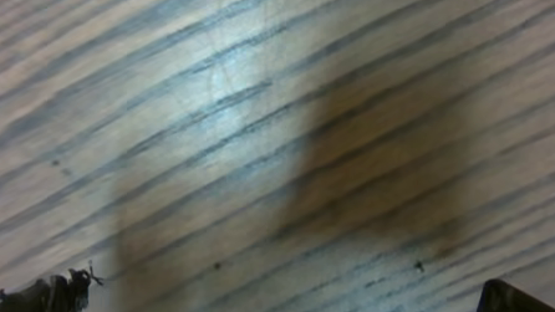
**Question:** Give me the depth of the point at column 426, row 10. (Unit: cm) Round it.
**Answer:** 11 cm.

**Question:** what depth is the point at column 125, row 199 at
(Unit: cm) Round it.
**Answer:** 12 cm.

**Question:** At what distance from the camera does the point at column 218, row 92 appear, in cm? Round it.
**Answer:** 11 cm.

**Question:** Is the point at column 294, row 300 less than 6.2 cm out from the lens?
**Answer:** No.

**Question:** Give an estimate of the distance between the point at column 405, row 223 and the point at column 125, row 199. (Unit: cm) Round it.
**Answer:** 8 cm.

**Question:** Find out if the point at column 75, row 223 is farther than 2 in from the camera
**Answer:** Yes.

